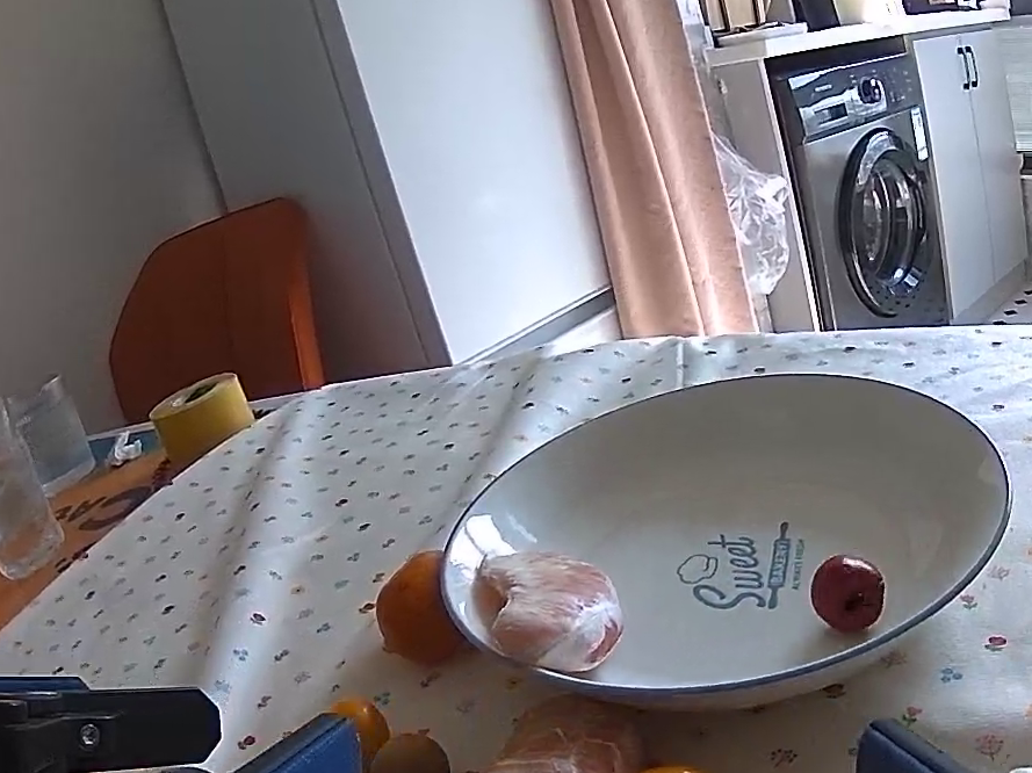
width across the small red fruit seen at column 846, row 586 - 24 mm.
direct distance the white bowl seen at column 711, row 498–the small red fruit seen at column 846, row 586 - 111 mm.
camera-to-white bowl distance - 370 mm.
